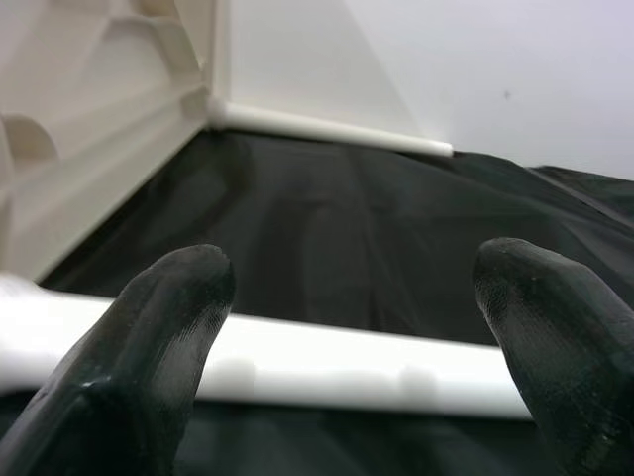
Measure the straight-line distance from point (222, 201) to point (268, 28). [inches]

Just about 13 in.

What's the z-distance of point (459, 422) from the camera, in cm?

Close to 18 cm.

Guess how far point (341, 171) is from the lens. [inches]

About 20 in from the camera.

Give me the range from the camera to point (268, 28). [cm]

About 56 cm from the camera.

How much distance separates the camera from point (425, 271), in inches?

Approximately 12 in.

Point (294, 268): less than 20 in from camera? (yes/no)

yes

